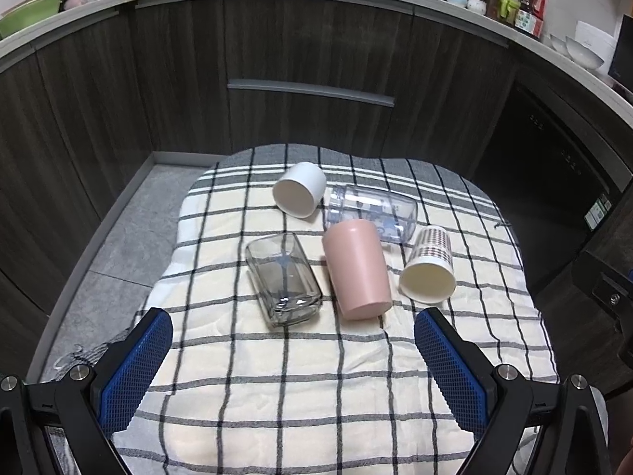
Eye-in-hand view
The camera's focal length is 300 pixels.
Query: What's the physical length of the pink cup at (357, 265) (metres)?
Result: 0.120m
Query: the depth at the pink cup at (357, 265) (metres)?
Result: 0.330m
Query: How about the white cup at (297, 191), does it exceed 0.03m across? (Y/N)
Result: Y
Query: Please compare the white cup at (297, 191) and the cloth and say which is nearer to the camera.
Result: The cloth
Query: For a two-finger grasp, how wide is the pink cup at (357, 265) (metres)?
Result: 0.067m
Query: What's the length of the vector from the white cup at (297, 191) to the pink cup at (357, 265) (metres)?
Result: 0.146m
